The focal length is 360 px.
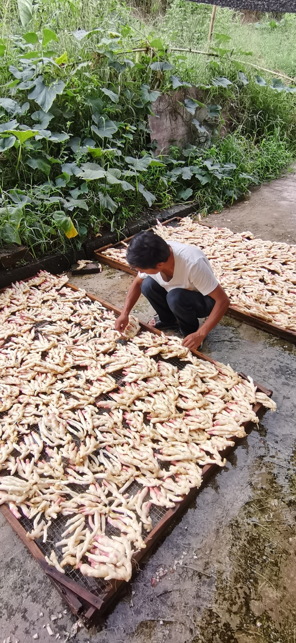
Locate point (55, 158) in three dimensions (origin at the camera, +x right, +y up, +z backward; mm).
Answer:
(-1136, 1995, -4370)

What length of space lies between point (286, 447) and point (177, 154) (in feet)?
15.8

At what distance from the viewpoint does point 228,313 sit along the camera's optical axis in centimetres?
317

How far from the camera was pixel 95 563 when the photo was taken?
148 cm

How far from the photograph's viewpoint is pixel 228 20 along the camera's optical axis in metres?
10.1

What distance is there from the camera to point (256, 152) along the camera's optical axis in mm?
6540

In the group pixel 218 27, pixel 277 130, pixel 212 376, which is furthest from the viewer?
pixel 218 27

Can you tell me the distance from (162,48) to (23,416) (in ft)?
18.8

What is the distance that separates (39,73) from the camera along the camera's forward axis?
4.34 m

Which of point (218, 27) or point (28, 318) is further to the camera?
point (218, 27)

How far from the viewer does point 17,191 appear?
3878mm

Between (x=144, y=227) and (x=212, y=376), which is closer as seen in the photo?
(x=212, y=376)

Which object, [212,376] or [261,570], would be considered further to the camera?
[212,376]

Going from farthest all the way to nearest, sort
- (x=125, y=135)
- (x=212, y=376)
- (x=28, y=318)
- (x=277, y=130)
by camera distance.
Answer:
(x=277, y=130) → (x=125, y=135) → (x=28, y=318) → (x=212, y=376)

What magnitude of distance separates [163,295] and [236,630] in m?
2.00

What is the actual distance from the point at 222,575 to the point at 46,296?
2.62m

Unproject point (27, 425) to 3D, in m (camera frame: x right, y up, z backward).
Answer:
(-0.73, -0.63, -2.16)

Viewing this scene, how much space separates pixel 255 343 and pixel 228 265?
1240 millimetres

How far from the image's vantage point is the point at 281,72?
29.5ft

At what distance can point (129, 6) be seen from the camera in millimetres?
6976

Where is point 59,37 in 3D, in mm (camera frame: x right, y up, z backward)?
(-1209, 3865, -4848)

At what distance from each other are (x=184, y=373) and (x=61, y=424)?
85 cm

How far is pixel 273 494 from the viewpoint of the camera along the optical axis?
71.1 inches
